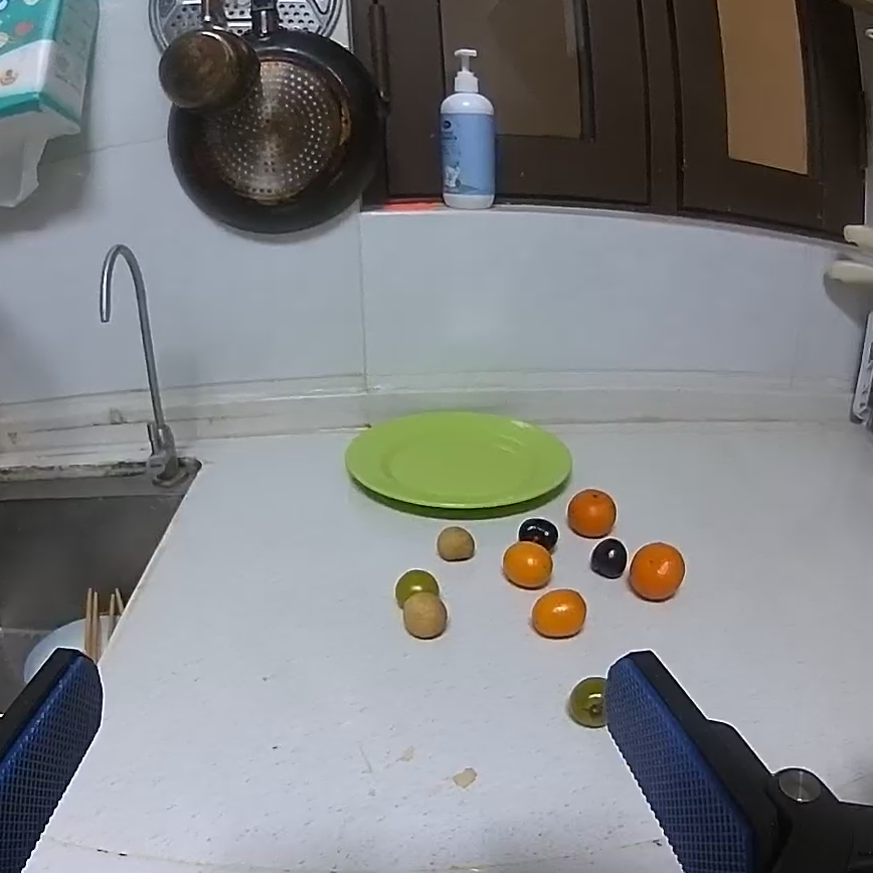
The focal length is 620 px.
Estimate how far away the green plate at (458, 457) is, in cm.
59.8
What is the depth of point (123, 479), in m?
0.66
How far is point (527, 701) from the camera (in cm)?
32.6
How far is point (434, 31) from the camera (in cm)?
57.8
